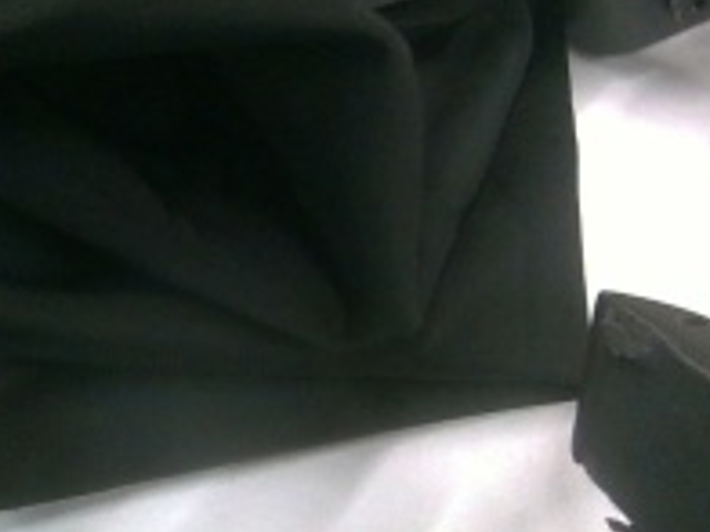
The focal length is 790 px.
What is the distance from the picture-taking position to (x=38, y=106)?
0.300ft

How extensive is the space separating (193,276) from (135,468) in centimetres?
2.5

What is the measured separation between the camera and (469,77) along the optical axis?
15.6 cm

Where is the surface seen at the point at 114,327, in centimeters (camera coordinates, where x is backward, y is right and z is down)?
(-9.7, -3.1, 0.8)

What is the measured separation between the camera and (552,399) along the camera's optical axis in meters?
0.114

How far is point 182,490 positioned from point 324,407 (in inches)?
0.84

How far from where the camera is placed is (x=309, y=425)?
0.337ft

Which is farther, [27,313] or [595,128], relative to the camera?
[595,128]

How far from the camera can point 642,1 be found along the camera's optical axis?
6.51 inches

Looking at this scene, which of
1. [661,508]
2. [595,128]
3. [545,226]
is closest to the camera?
[661,508]

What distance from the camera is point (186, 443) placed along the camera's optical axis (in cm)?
9.7

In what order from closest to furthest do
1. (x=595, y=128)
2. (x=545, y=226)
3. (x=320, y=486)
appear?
(x=320, y=486), (x=545, y=226), (x=595, y=128)

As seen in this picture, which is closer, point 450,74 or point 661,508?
point 661,508

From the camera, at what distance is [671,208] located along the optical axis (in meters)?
0.160

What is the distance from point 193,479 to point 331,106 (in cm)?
4.9

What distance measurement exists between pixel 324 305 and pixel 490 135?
0.058m

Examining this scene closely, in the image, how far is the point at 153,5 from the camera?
77 mm

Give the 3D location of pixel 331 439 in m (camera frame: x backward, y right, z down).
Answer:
(-0.103, -0.003, 0.023)

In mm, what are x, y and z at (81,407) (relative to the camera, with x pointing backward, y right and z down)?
(-95, -35, 18)

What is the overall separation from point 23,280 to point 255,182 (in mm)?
33

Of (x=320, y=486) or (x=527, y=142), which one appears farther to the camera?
(x=527, y=142)

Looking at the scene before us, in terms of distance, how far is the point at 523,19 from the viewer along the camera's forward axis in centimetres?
16.5

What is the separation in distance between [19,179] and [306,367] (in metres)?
0.044
